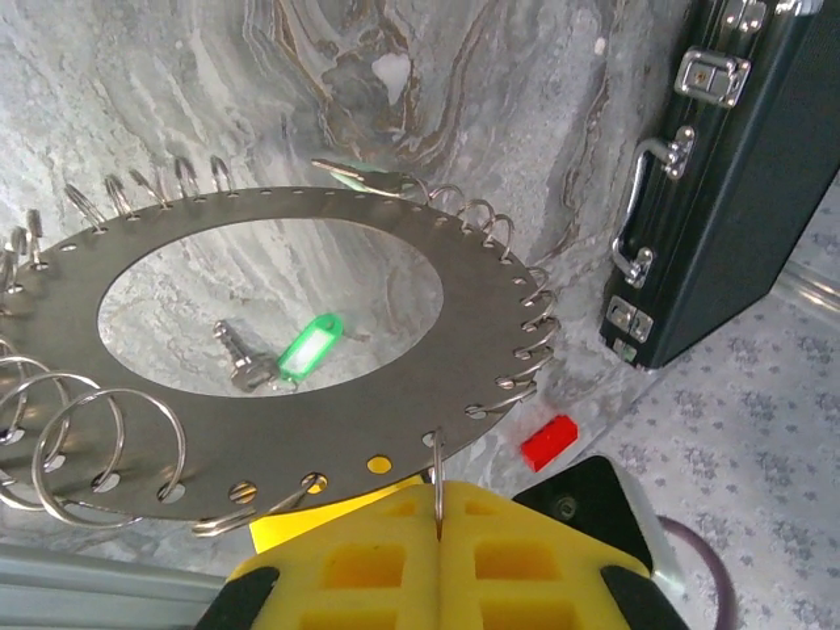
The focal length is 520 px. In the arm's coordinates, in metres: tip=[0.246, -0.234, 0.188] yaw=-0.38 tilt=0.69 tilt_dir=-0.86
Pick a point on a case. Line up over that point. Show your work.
Case: at (709, 169)
Spot straight below the gripper: (164, 161)
Error right in the picture ≈ 0.302 m
Error up in the picture ≈ -0.068 m
Picture right, in the arm's axes = (cos(yaw), sin(yaw)) = (cos(-0.38), sin(-0.38)) = (0.929, -0.371)
Picture up, in the arm's axes = (-sin(yaw), cos(yaw)) = (0.371, 0.929)
Move = error right × picture right + error up × picture up = 0.302 × (0.929, -0.371) + (-0.068) × (0.371, 0.929) = (0.255, -0.175) m
Target = tip + move = (0.246, -0.234) + (0.255, -0.175) = (0.501, -0.409) m
Distance to move = √(0.255² + (-0.175)²) = 0.309 m
Lined up to begin with (within 0.02 m)? 0.309 ≥ 0.02, so no
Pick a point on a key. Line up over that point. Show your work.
Key: at (251, 373)
Spot straight below the gripper: (164, 161)
Error right in the picture ≈ 0.003 m
Error up in the picture ≈ -0.124 m
Picture right, in the arm's axes = (cos(yaw), sin(yaw)) = (cos(-0.38), sin(-0.38)) = (0.929, -0.371)
Picture up, in the arm's axes = (-sin(yaw), cos(yaw)) = (0.371, 0.929)
Move = error right × picture right + error up × picture up = 0.003 × (0.929, -0.371) + (-0.124) × (0.371, 0.929) = (-0.043, -0.116) m
Target = tip + move = (0.246, -0.234) + (-0.043, -0.116) = (0.203, -0.350) m
Distance to move = √((-0.043)² + (-0.116)²) = 0.124 m
Lined up to begin with (within 0.02 m)? 0.124 ≥ 0.02, so no
